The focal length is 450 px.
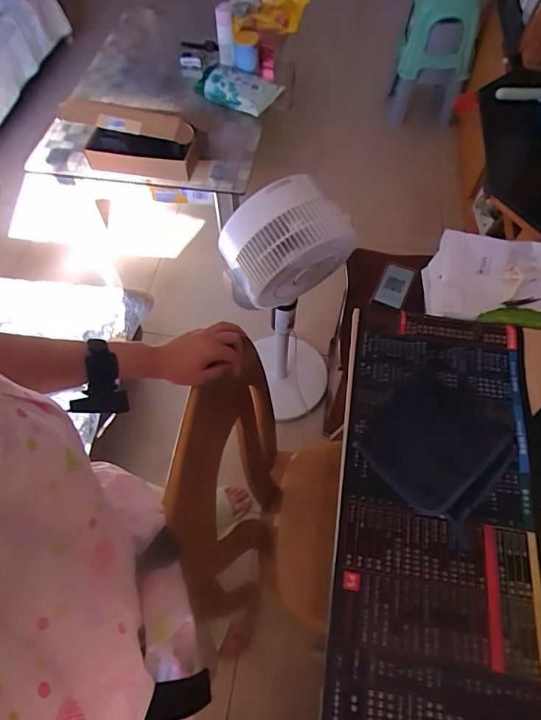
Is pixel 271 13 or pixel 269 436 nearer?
pixel 269 436

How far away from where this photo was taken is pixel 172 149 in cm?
134.6

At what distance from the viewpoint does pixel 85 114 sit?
4.214 feet

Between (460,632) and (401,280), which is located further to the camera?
(401,280)

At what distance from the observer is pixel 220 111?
1.551m

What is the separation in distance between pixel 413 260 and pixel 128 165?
918mm

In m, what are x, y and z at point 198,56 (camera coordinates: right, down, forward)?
(-0.260, -1.099, 1.618)

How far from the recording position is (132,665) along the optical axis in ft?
0.961

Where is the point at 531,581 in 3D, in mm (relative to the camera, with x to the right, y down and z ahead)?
(362, 308, 622)

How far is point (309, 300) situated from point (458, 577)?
951 mm

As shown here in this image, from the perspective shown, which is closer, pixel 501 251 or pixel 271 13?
pixel 501 251

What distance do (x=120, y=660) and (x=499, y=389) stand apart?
696mm

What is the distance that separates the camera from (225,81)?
150.0cm

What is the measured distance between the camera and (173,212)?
1.726m

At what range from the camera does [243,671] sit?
5.238 feet

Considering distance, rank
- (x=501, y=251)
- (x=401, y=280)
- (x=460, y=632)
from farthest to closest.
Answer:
1. (x=401, y=280)
2. (x=501, y=251)
3. (x=460, y=632)

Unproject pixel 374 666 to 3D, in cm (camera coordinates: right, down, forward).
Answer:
(13.4, 39.5, 57.6)

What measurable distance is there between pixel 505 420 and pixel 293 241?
1.610 feet

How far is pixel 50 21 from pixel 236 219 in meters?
1.716

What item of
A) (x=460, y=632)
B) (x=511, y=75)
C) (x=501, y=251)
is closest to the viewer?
(x=460, y=632)

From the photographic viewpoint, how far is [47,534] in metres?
0.287

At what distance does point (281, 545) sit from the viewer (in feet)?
3.128

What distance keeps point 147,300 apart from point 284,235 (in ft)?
2.225
